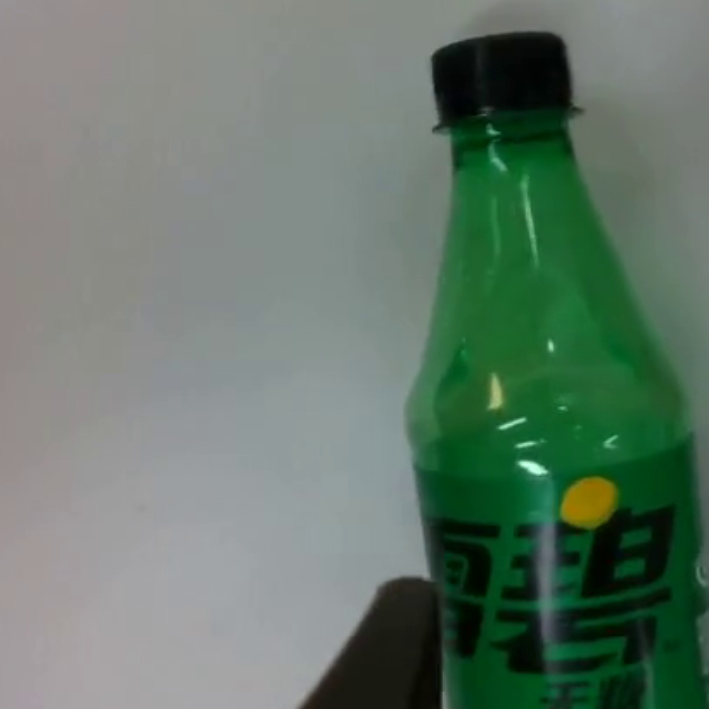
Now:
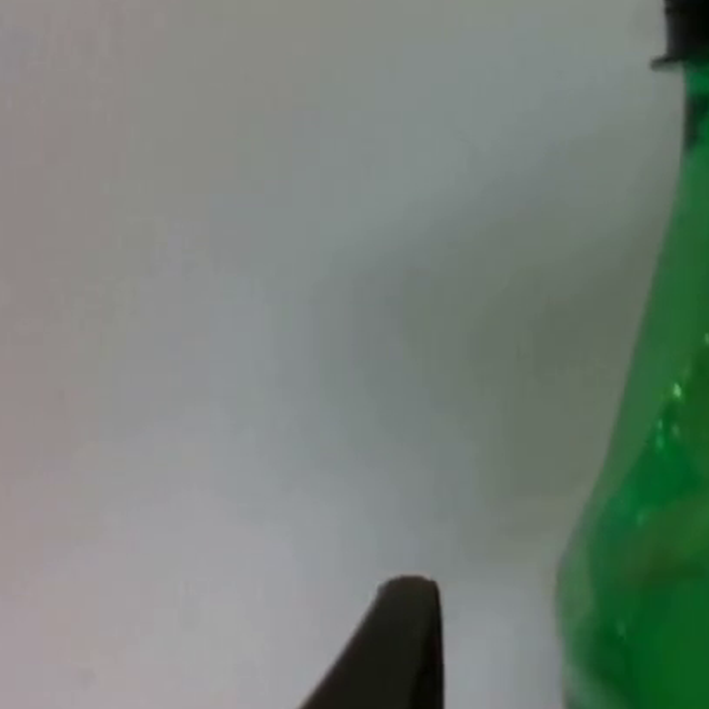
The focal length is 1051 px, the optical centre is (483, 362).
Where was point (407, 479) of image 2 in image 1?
[330, 377]
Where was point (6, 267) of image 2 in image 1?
[88, 260]
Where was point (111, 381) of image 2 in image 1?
[152, 325]
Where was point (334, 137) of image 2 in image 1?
[278, 176]
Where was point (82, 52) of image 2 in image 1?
[130, 134]
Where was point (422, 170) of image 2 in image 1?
[330, 192]
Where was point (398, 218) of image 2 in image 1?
[317, 221]
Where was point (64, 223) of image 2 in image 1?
[122, 233]
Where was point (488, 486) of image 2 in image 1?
[379, 379]
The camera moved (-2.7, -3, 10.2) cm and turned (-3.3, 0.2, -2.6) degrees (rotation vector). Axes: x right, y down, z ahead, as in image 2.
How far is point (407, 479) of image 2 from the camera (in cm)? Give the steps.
Same point in image 1: (330, 377)
Lens distortion: small
With the camera's turn undone = (330, 377) rotated by (3.3, -0.2, 2.6) degrees = (327, 309)
Parallax in y = 309 − 479 = -170 px
Pixels from centre = 309 − 362 = -53 px
Depth = (focal length × move down − pixels from centre × move ahead) / parallax = (1051 × (-3) − (-53) × 10.2) / (-170) = (-3153 − (-540.6)) / (-170) = -2612.4 / (-170) = 15.4 cm
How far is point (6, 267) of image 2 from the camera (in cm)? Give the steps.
Same point in image 1: (88, 260)
Lens distortion: small
With the camera's turn undone = (88, 260) rotated by (3.3, -0.2, 2.6) degrees = (87, 180)
Parallax in y = 180 − 267 = -87 px
Pixels from centre = 180 − 362 = -182 px
Depth = (focal length × move down − pixels from centre × move ahead) / parallax = (1051 × (-3) − (-182) × 10.2) / (-87) = (-3153 − (-1856.4)) / (-87) = -1296.6 / (-87) = 14.9 cm
